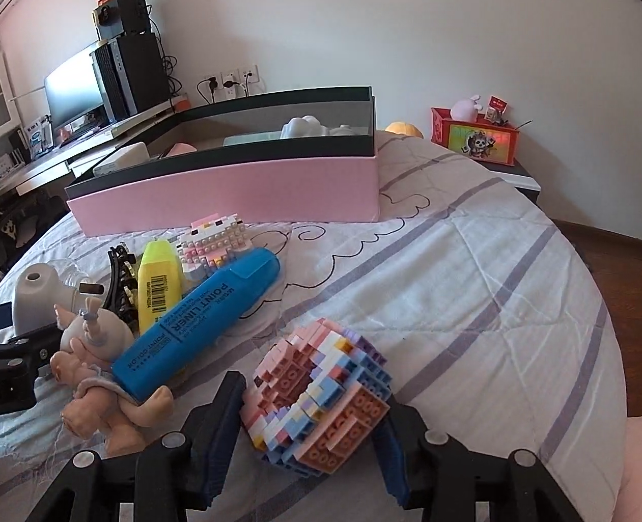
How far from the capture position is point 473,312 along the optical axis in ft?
0.440

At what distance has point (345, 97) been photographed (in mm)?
355

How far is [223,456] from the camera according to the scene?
7.4 centimetres

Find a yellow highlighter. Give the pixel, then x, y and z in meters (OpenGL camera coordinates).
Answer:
(159,285), at (-0.088, -0.011, -0.155)

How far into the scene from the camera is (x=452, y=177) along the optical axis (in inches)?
9.63

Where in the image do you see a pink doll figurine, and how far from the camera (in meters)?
(97, 377), 0.092 meters

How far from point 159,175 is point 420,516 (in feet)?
0.809

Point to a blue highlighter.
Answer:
[199, 321]

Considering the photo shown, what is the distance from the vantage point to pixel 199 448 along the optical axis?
0.067 meters

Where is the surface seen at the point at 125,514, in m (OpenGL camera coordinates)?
(-0.073, -0.092, -0.071)

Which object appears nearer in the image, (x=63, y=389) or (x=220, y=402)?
(x=220, y=402)

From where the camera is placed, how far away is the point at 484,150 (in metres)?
1.035

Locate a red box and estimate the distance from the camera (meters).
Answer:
(479,140), 1.018 meters

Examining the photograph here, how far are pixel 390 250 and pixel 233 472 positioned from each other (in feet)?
0.448

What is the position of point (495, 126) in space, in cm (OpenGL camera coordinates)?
(65.3, 52.3, -97.0)

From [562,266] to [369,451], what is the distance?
0.531 feet

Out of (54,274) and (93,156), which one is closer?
(54,274)

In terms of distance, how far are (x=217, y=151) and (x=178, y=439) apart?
17.3 cm

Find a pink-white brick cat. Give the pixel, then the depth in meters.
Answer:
(214, 247), 0.166 meters

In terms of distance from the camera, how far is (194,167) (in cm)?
19.7

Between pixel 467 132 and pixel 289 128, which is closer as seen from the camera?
pixel 289 128

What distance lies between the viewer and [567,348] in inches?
4.35
